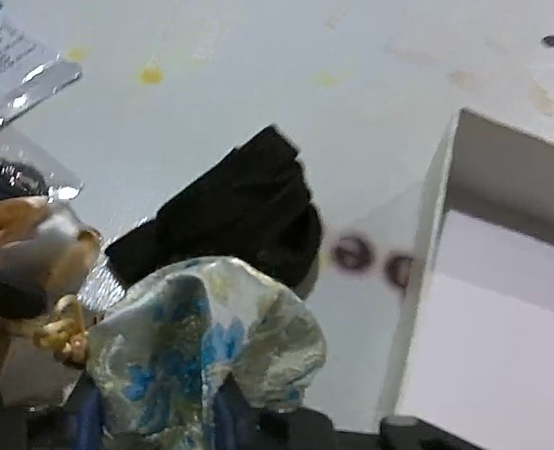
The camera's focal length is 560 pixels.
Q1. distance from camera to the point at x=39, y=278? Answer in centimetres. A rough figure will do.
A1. 17

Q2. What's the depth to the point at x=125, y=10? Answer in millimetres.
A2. 340

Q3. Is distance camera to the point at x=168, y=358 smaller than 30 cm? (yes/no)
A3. yes

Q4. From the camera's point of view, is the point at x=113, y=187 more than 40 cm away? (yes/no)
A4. no

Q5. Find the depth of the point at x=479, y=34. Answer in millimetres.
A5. 383

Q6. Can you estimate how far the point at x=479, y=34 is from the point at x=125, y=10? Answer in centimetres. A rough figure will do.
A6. 25

